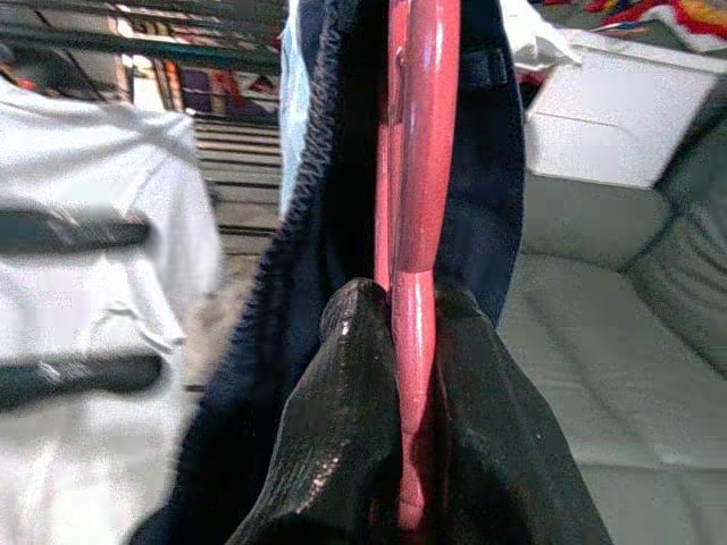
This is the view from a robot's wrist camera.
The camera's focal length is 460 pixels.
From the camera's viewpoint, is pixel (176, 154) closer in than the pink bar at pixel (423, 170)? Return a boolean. false
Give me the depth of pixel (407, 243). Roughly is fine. 7 centimetres.
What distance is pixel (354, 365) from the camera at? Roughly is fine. About 6 centimetres.
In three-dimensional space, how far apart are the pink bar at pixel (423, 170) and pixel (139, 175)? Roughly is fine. Roughly 53 centimetres in a straight line.
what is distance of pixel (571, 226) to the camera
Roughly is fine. Looks like 91 centimetres.
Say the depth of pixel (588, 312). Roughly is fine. Roughly 81 centimetres.
